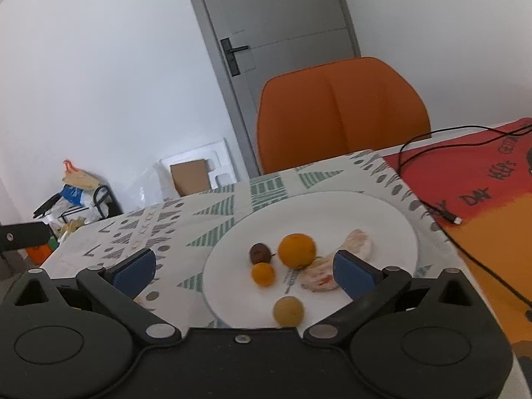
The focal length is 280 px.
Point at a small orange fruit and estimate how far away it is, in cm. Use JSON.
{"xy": [263, 273], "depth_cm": 25.9}
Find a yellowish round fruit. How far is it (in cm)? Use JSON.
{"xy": [288, 310], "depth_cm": 20.8}
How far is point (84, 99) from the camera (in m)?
1.640
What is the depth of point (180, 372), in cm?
4.4
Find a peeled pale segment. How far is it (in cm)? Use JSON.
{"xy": [357, 241], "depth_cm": 25.8}
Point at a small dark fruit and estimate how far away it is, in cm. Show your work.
Location: (259, 252)
Edge pixels: (249, 254), (271, 252)
Apparent span = sqrt((271 - 249)^2 + (254 - 252)^2) = 22 px
Actual span ≈ 2.4 cm
Depth = focal length * actual span / apparent span = 280 * 2.4 / 22 = 30.5 cm
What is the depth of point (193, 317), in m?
0.258
